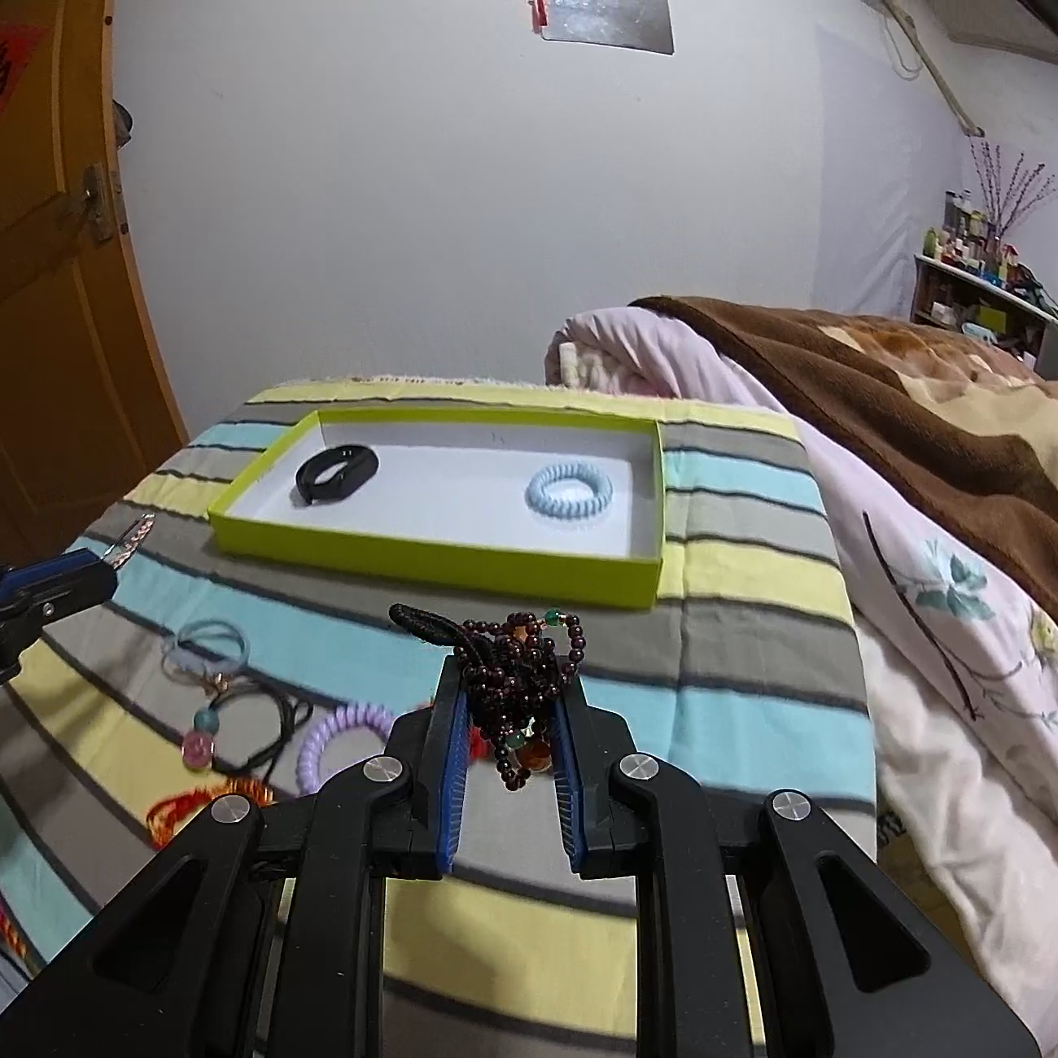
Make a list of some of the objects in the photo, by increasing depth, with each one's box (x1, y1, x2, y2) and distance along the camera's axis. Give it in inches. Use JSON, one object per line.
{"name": "purple coil hair tie", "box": [296, 703, 396, 796], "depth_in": 8.0}
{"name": "black cord bracelet", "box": [208, 672, 313, 783], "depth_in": 8.3}
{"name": "light blue coil hair tie", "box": [525, 461, 613, 521], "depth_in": 12.3}
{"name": "green and white box", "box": [208, 406, 664, 609], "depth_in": 12.8}
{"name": "black wristband", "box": [296, 444, 379, 505], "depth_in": 13.5}

